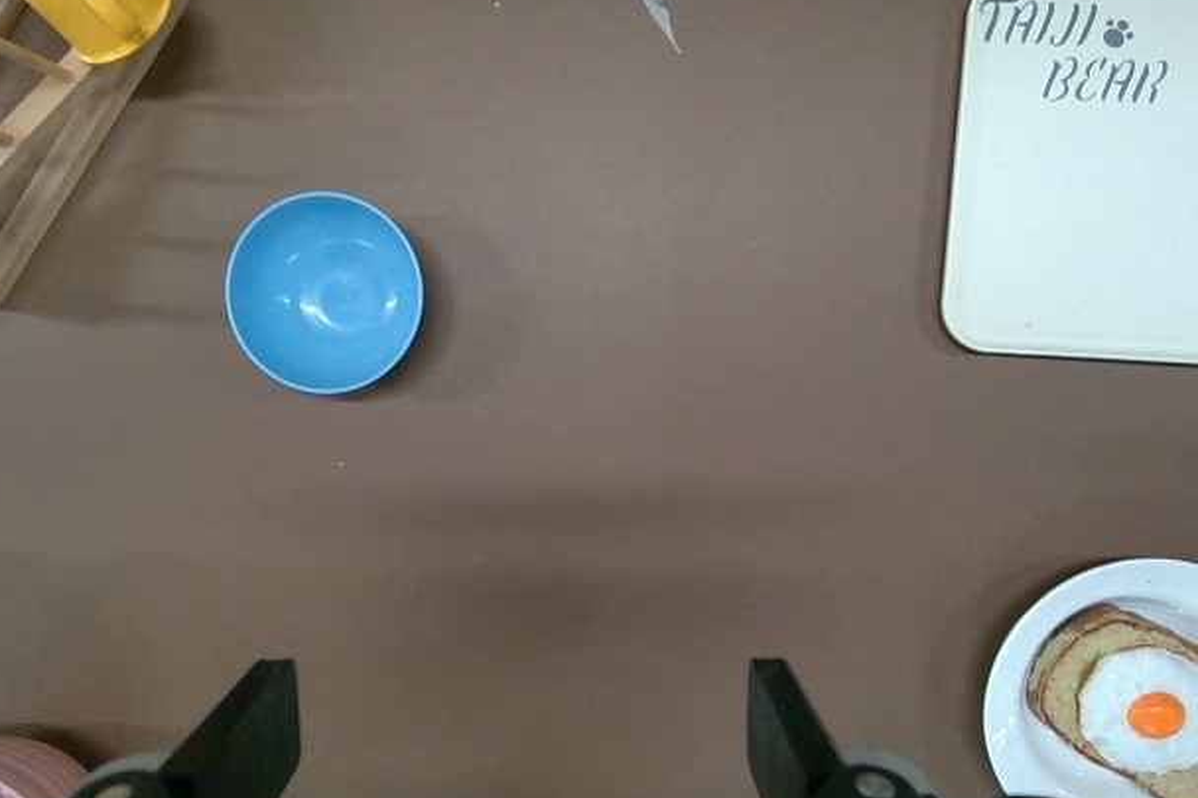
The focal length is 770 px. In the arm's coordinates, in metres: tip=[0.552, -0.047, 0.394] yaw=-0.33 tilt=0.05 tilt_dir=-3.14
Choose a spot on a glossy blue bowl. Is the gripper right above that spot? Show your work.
Glossy blue bowl: pixel (324, 278)
Spot straight below the gripper: (586, 415)
Gap right in the picture ≈ -0.188 m
Gap up in the picture ≈ 0.104 m
Picture right, in the arm's axes = (cos(yaw), sin(yaw)) = (cos(-0.33), sin(-0.33)) = (0.946, -0.324)
Picture up, in the arm's axes = (-sin(yaw), cos(yaw)) = (0.324, 0.946)
Move = gap right × picture right + gap up × picture up = -0.188 × (0.946, -0.324) + 0.104 × (0.324, 0.946) = (-0.144, 0.159) m
New position = tip + move = (0.552, -0.047) + (-0.144, 0.159) = (0.408, 0.112) m
Distance to move = √((-0.144)² + 0.159²) = 0.215 m
Lined up (within 0.02 m)? 0.215 ≥ 0.02, so no
